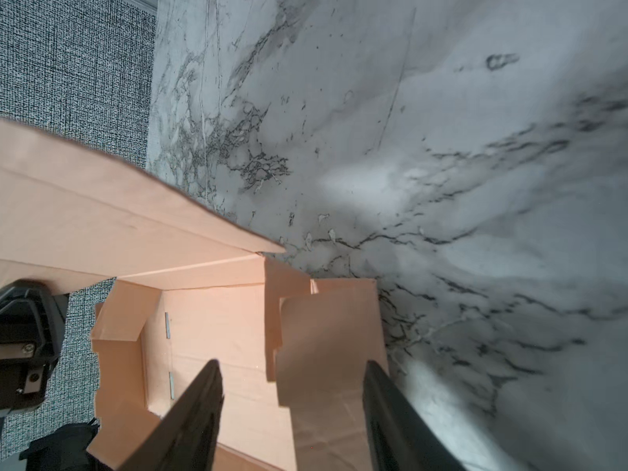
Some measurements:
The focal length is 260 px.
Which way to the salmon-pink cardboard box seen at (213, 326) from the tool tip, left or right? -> left
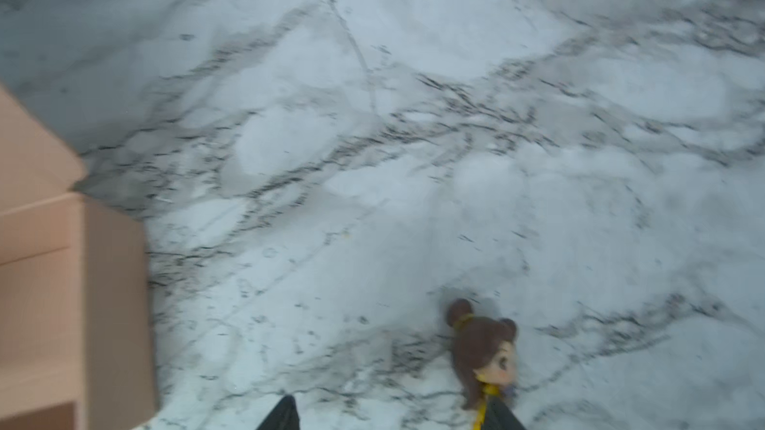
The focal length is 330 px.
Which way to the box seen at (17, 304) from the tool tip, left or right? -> left
